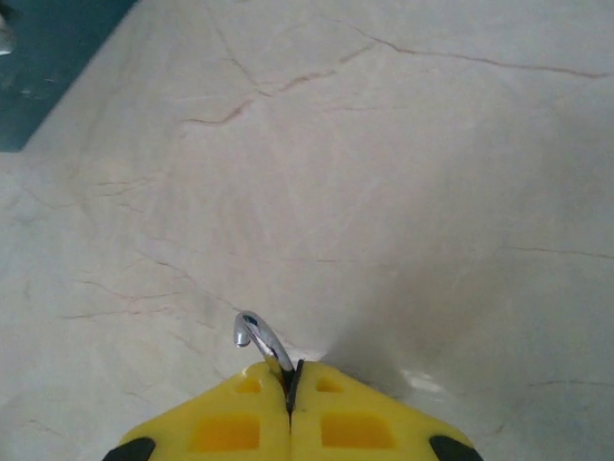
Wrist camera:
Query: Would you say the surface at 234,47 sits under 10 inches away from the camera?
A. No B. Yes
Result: B. Yes
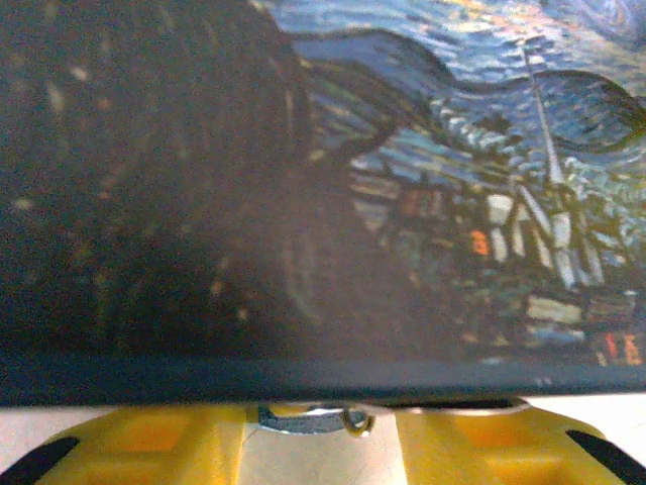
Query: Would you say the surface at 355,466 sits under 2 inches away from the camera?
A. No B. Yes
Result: A. No
